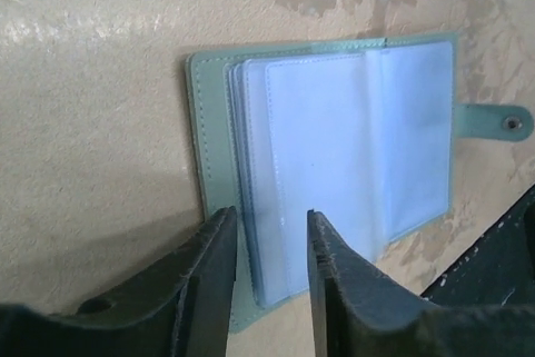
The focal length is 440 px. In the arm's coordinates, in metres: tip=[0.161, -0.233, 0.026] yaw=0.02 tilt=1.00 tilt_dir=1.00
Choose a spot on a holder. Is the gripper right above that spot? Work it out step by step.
Holder: pixel (326, 170)
Going straight down, the gripper lands at: (251, 213)
Offset right in the picture ≈ 0.037 m
Offset up in the picture ≈ 0.012 m
Picture right, in the arm's axes = (cos(yaw), sin(yaw)) = (cos(0.02), sin(0.02)) = (1.000, 0.020)
Picture up, in the arm's axes = (-sin(yaw), cos(yaw)) = (-0.020, 1.000)
Move = offset right * picture right + offset up * picture up = 0.037 * (1.000, 0.020) + 0.012 * (-0.020, 1.000) = (0.037, 0.013) m
Goal = tip + move = (0.161, -0.233) + (0.037, 0.013) = (0.198, -0.220) m
Length of the move = sqrt(0.037^2 + 0.013^2) = 0.039 m
Lined up (within 0.02 m)? 0.039 >= 0.02, so no
